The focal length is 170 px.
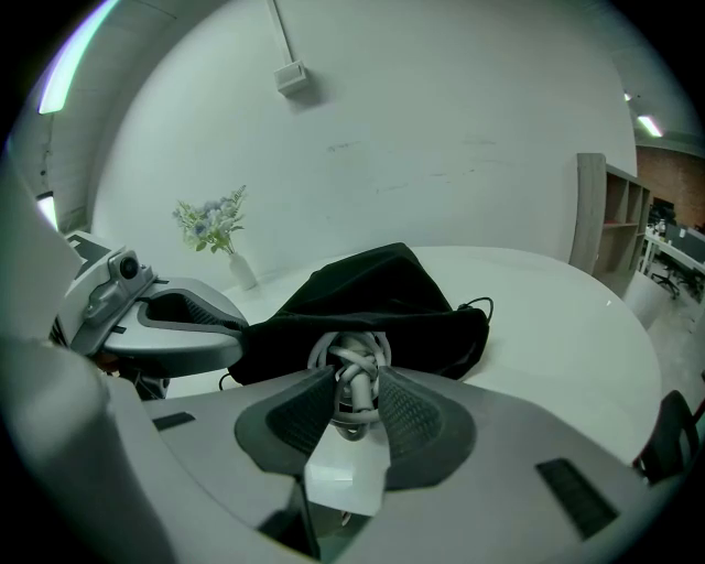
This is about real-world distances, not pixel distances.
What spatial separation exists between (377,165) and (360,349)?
478mm

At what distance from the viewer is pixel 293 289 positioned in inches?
16.16

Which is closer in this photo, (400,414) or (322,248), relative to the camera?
(400,414)

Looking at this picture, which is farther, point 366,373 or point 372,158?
point 372,158

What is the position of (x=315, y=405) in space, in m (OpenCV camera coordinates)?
(-0.022, 0.071, 0.080)

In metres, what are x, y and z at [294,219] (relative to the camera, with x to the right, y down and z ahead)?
(-0.195, -0.196, 0.500)

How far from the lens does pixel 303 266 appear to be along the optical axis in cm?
55.3

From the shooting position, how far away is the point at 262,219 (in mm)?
504

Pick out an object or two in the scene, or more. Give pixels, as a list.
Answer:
- bag (369, 292)

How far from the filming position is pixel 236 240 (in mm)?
542

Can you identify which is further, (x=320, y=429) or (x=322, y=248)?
(x=322, y=248)

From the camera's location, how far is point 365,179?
1.409ft

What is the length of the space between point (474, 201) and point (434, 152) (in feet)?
0.617

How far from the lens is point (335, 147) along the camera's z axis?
39.2 centimetres

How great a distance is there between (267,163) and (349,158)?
258 mm

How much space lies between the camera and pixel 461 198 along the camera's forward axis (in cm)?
42.2

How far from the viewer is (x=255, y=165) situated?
42.0 centimetres

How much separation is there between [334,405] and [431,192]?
53.0 centimetres
